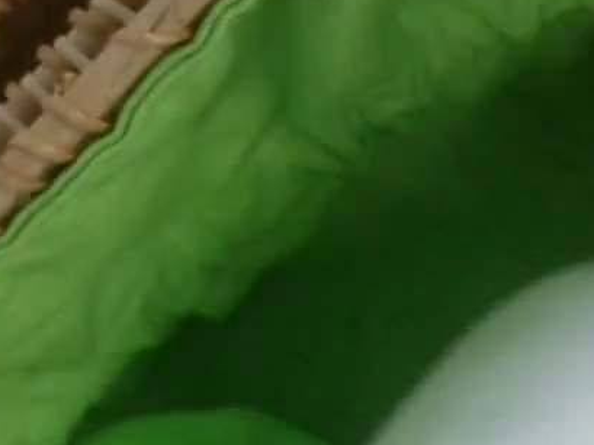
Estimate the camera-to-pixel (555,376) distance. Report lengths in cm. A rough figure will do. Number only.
18
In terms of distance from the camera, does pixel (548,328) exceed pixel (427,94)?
No
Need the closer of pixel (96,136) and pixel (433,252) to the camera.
pixel (96,136)
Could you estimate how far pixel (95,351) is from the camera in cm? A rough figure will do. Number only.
24
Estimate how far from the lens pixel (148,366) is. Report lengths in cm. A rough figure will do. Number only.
26
